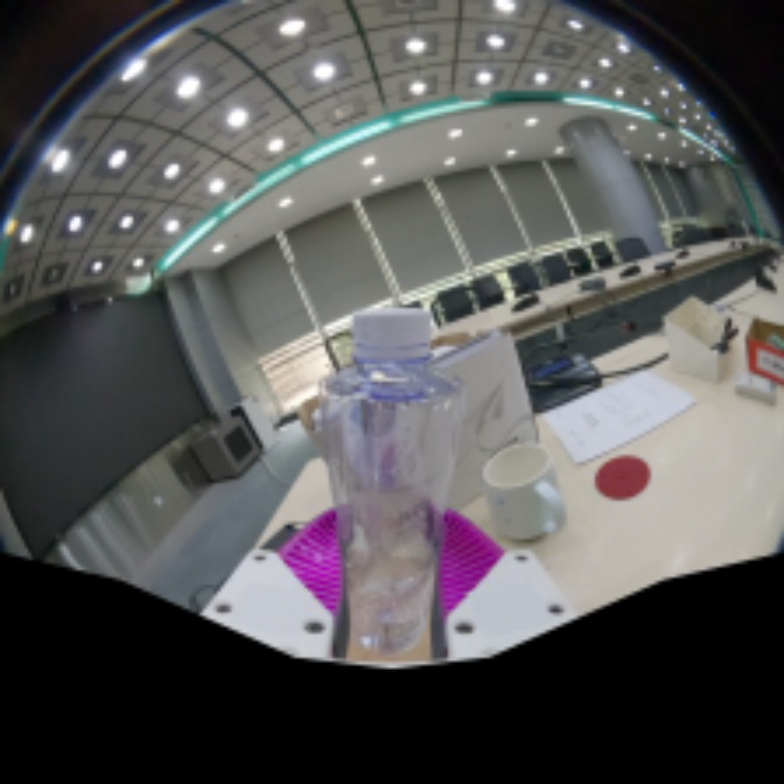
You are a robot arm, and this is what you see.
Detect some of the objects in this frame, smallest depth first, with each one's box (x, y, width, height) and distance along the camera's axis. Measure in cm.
red round coaster: [595, 458, 56, 42]; 32.1 cm
white mug: [483, 444, 84, 95]; 37.0 cm
white paper sheet: [546, 371, 150, 95]; 45.4 cm
black office chair: [616, 238, 35, 24]; 244.5 cm
black office chair: [592, 242, 24, 28]; 451.4 cm
black office chair: [567, 248, 28, 28]; 461.0 cm
black office chair: [542, 252, 28, 35]; 462.1 cm
black office chair: [508, 262, 34, 36]; 463.4 cm
black office chair: [438, 287, 38, 35]; 472.6 cm
black office chair: [472, 273, 32, 39]; 481.1 cm

